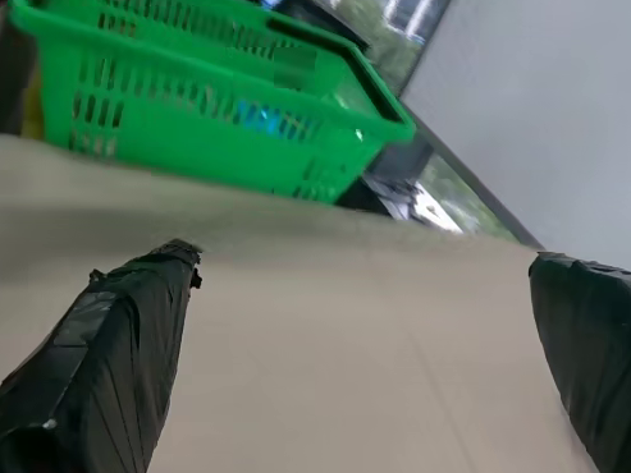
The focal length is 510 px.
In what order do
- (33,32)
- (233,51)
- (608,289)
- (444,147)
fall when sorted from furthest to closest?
1. (444,147)
2. (233,51)
3. (33,32)
4. (608,289)

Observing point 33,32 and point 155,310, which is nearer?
point 155,310

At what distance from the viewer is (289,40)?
2.380 feet

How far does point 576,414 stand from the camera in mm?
86

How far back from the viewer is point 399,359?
0.418 meters

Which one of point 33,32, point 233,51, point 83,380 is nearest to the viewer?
point 83,380

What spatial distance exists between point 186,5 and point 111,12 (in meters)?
0.095

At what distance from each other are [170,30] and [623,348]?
720mm

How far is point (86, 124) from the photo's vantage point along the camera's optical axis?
1.557 feet

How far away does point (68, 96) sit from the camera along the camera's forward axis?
0.455 meters

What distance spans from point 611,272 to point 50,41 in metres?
0.466

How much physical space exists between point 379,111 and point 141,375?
55.0cm

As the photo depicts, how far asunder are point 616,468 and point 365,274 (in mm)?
423

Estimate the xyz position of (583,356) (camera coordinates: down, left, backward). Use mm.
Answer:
(20, -44, -83)

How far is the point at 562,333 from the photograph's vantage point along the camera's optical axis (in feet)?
0.296

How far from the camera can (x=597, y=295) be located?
0.261 ft

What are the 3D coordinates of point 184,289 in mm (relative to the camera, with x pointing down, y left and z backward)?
(10, 24, -95)

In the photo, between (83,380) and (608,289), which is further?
(608,289)

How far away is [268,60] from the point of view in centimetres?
73.6

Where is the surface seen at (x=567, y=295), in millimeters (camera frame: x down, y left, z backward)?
(10, -44, -89)

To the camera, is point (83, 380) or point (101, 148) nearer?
point (83, 380)

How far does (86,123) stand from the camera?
18.65 inches
